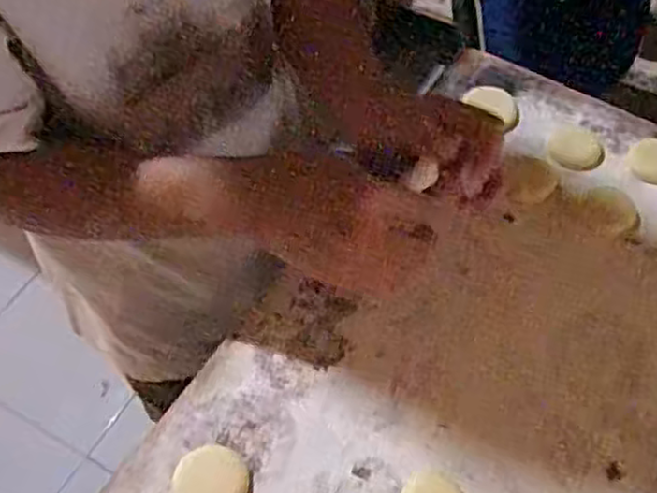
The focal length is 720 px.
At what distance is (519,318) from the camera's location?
55.8 centimetres

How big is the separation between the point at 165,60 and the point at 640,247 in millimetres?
417

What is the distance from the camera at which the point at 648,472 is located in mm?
484

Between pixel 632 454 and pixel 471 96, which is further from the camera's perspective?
pixel 471 96

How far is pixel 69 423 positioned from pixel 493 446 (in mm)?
1293

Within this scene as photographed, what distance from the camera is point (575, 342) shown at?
0.546m

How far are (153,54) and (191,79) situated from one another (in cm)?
4.2

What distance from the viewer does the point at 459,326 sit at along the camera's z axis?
0.550 metres

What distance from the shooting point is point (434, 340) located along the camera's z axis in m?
0.545

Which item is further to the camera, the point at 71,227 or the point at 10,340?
the point at 10,340

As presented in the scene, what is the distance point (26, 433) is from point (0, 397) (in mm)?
116

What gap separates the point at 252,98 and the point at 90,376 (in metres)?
1.125

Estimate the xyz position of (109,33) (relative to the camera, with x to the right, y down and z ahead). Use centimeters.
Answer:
(-15.7, -15.4, 53.2)

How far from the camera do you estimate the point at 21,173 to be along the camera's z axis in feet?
1.837

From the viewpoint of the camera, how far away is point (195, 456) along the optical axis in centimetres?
50.5

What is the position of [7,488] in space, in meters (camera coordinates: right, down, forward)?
(-0.677, 0.513, 1.556)

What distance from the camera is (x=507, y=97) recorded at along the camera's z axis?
0.679m

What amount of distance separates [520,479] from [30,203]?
1.392 ft

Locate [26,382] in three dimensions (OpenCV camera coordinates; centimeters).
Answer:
(-67.0, 30.3, 164.3)

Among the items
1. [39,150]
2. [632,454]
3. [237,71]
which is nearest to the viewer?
[632,454]

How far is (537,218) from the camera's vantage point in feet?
1.987

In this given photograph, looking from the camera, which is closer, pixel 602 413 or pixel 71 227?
pixel 602 413

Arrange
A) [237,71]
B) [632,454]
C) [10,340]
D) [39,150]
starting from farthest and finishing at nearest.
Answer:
[10,340] > [237,71] > [39,150] > [632,454]
